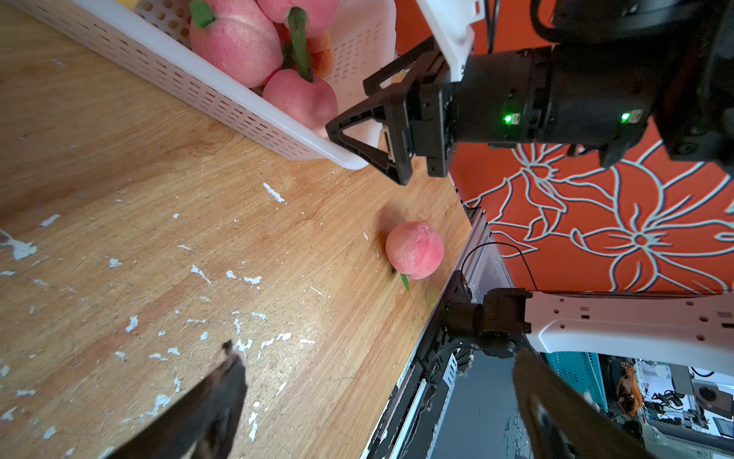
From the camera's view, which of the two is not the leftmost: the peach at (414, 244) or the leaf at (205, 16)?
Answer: the peach
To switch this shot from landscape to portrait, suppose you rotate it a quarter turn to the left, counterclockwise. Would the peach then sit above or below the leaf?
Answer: above
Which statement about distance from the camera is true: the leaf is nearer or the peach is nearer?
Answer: the leaf is nearer
